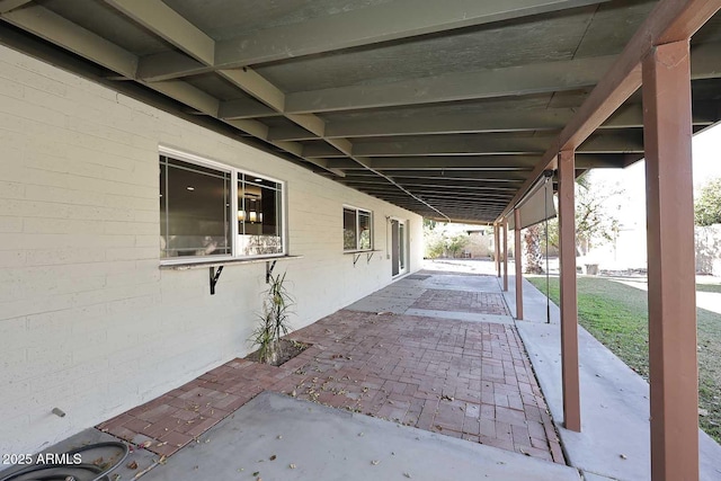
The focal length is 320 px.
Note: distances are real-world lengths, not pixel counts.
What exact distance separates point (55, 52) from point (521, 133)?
4.11 meters

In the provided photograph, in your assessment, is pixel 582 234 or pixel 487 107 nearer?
pixel 487 107

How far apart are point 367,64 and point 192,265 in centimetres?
238

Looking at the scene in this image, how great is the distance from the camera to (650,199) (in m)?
1.33

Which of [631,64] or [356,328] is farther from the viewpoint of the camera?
[356,328]

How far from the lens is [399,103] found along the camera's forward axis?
2488 mm

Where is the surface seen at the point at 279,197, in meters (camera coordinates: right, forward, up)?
(-1.23, 4.83, 0.65)

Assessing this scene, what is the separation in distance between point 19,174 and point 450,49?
2870 mm

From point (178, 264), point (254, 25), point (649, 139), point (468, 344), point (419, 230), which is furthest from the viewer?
point (419, 230)

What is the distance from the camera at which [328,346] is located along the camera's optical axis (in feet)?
14.1

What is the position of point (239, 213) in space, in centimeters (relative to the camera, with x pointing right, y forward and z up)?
(-152, 399, 34)

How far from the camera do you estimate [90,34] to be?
2.03 meters

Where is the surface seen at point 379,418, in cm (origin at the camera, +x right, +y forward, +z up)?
(15, 259, -145)

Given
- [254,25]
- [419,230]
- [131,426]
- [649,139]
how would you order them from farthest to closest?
[419,230] > [131,426] > [254,25] > [649,139]

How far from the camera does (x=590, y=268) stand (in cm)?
1438

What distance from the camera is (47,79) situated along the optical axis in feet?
7.17

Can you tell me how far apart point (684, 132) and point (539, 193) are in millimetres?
3998

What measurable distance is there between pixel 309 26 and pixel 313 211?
12.7 feet

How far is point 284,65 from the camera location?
2352mm

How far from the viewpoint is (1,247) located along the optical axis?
1.96 meters

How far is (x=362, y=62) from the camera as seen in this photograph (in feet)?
7.31

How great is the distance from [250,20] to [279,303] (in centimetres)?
312

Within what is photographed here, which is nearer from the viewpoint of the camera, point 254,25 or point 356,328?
point 254,25
